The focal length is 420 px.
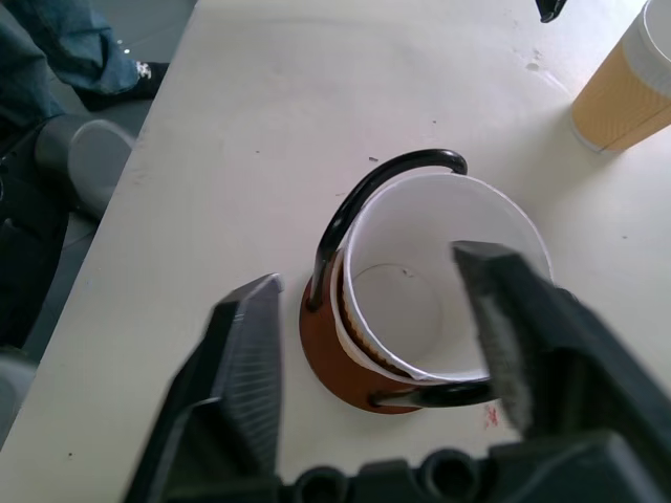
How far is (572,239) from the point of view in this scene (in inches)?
11.58

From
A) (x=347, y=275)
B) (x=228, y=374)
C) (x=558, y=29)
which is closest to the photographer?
(x=228, y=374)

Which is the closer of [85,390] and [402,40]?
[85,390]

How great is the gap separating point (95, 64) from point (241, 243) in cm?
92.6

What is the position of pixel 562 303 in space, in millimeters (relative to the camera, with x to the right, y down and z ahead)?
(41, 9, 73)

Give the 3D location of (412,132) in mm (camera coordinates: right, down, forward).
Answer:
(61, -88, 307)

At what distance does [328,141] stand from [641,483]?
26.8 cm

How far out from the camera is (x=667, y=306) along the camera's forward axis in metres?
0.29

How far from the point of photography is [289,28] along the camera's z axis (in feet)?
1.09

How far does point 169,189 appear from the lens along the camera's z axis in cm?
26.3

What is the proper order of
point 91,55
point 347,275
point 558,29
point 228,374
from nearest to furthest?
point 228,374 < point 347,275 < point 558,29 < point 91,55

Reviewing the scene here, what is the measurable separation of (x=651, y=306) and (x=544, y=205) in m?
0.10

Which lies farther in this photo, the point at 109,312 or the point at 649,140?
the point at 649,140

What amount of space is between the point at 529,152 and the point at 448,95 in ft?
0.25

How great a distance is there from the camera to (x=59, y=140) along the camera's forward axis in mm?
399

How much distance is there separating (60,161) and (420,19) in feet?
1.19

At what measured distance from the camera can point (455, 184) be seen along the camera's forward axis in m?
0.17

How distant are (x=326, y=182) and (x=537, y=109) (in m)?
0.20

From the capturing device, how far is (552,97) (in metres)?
0.34

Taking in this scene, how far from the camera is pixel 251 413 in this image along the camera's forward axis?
0.235 feet

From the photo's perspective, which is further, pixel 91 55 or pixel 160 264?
pixel 91 55

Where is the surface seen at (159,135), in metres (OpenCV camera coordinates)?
(-0.115, -0.078, 0.277)

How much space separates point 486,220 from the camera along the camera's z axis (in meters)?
0.17
